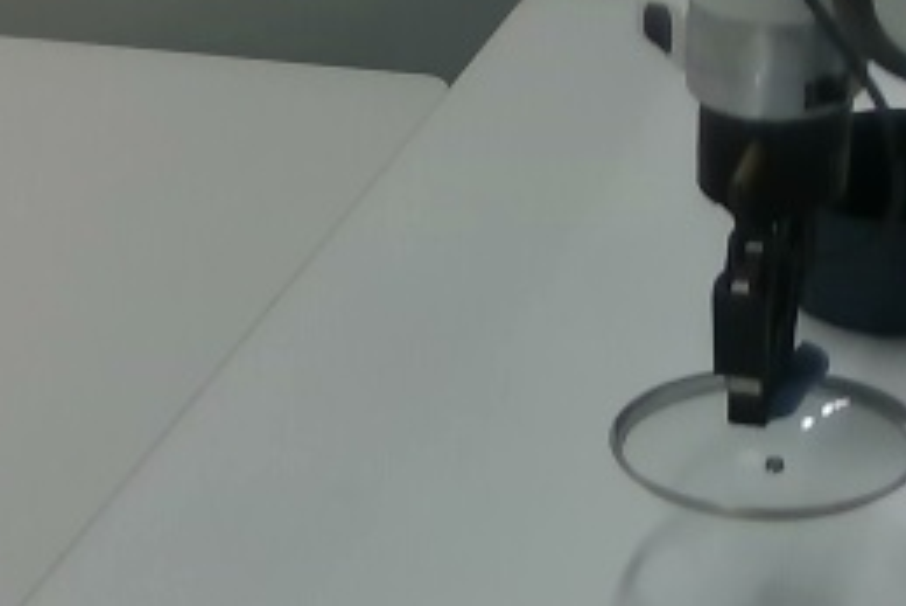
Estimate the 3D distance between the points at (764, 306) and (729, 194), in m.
0.058
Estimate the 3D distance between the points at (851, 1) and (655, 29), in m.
0.191
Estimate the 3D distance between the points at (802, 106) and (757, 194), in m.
0.052
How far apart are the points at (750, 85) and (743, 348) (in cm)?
14.3
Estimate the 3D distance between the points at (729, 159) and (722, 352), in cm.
9.6
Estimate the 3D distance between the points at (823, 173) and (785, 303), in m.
0.072
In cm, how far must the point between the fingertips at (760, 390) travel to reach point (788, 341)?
3.3
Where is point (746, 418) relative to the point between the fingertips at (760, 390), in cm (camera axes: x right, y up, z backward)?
-1.3, -1.7, 3.4
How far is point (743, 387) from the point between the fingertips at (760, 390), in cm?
4.8
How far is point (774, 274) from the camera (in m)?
1.065
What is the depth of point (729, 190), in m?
1.045
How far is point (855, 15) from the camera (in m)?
0.892
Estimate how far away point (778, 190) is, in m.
1.034
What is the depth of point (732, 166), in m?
1.035
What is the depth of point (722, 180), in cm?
104.4
